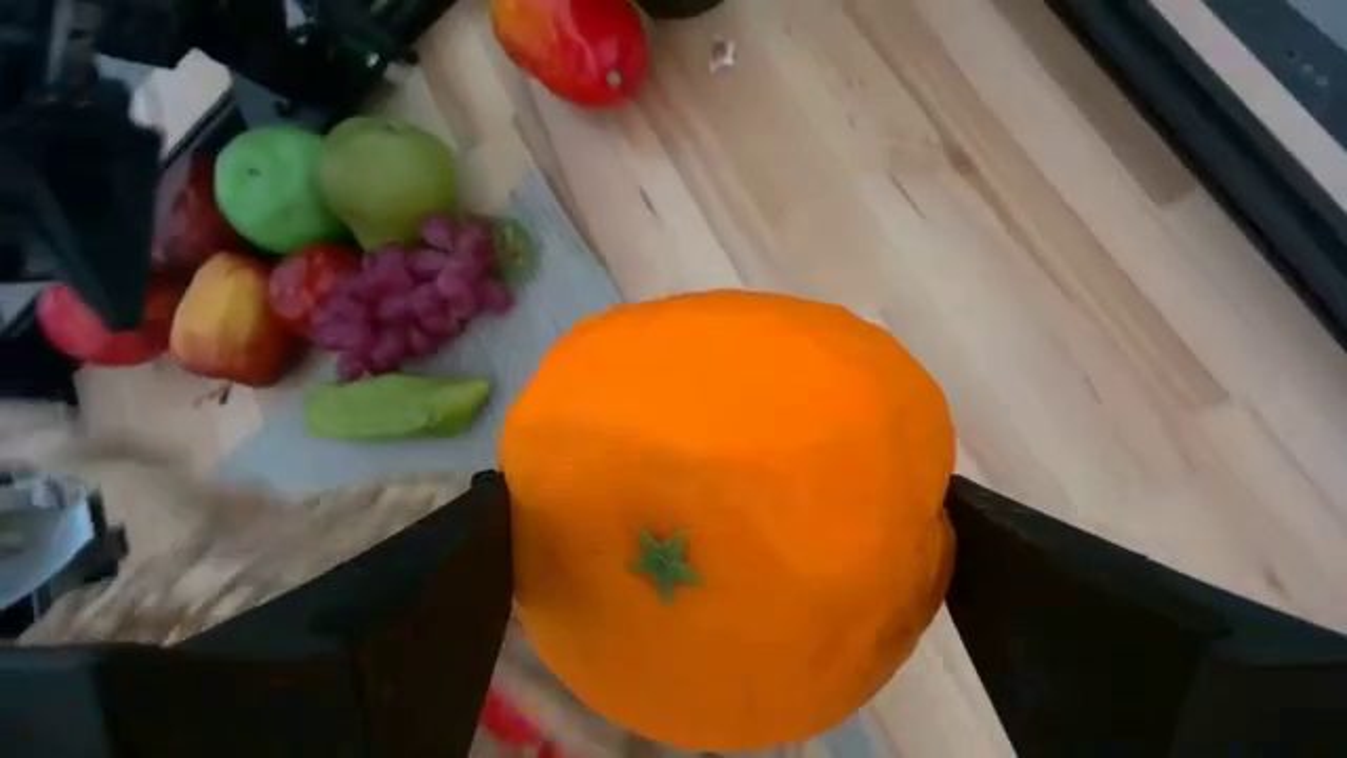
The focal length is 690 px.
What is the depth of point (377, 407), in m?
0.40
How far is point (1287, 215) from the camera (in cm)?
25.6
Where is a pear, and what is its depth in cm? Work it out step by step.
Pixel: (390, 177)
Opposite edges: (330, 210), (442, 139)
Span in the image = √((442 − 330)² + (210 − 139)²) = 133 px
Real span ≈ 7.8 cm
Distance = focal length × real span / span in the image = 690 × 7.8 / 133 = 40.5 cm
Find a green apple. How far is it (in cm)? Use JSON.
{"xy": [276, 186], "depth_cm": 41.2}
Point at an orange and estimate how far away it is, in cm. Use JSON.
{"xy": [720, 512], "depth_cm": 8.6}
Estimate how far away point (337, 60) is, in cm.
44.7
